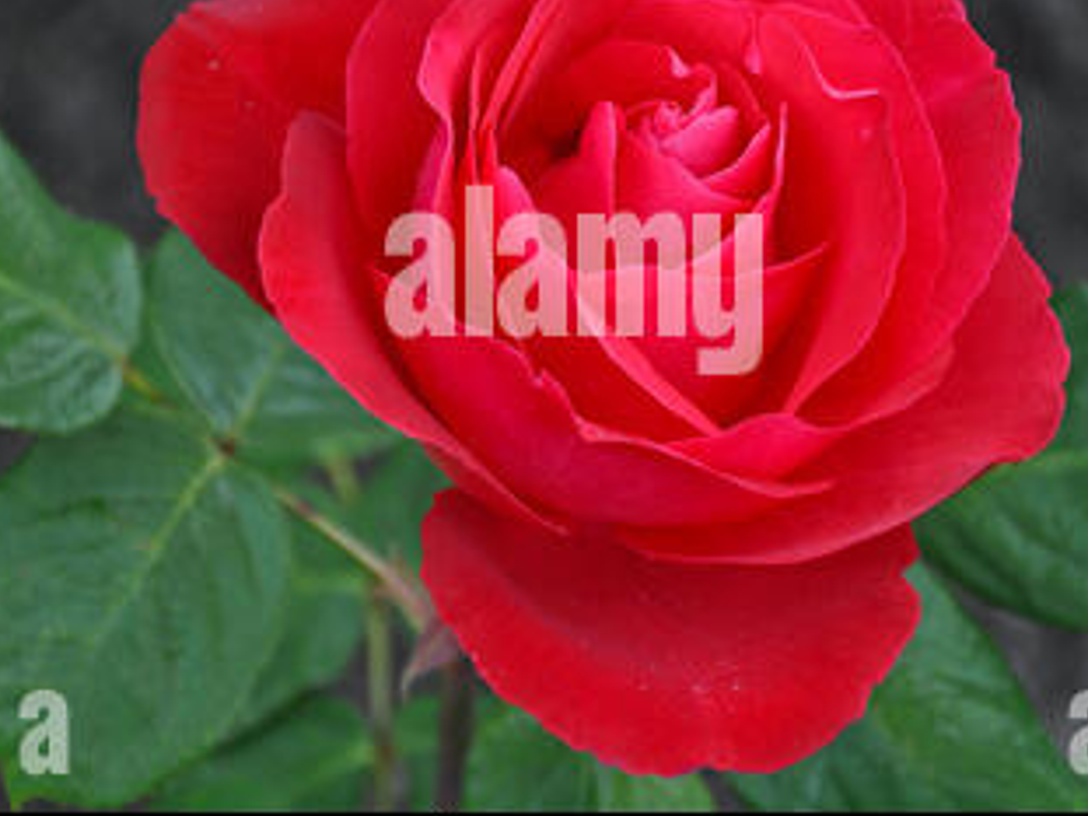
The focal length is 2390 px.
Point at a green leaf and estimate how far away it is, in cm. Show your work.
Location: (113, 604)
Edges: (12, 796), (204, 443)
Apparent span = sqrt((204 - 12)**2 + (796 - 443)**2) = 402 px
Real span ~ 4.8 cm
Depth = focal length * real span / apparent span = 2390 * 4.8 / 402 = 28.5 cm
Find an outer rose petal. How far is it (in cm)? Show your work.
Location: (669, 639)
Edges: (439, 607), (886, 670)
Apparent span = sqrt((886 - 439)**2 + (670 - 607)**2) = 451 px
Real span ~ 4.6 cm
Depth = focal length * real span / apparent span = 2390 * 4.6 / 451 = 24.4 cm
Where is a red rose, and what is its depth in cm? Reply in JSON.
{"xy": [603, 436], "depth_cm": 22.9}
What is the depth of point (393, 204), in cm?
25.0
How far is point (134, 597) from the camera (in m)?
0.287
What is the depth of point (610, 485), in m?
0.238
